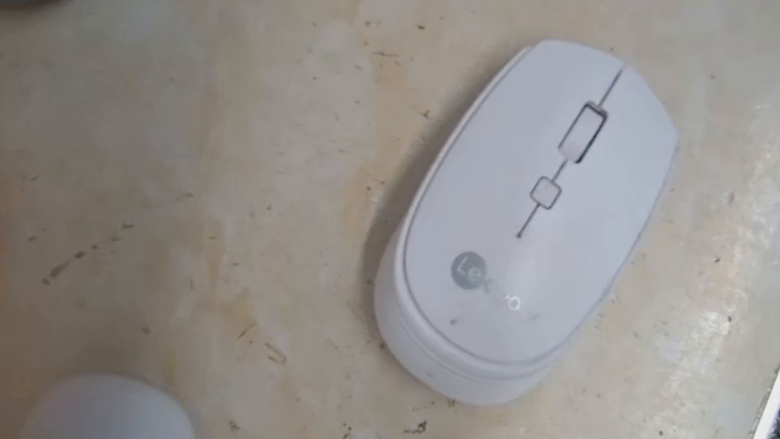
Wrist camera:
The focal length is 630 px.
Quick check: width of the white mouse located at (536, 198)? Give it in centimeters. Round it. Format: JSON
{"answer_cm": 6}
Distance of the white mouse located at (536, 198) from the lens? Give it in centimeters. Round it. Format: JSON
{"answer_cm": 17}
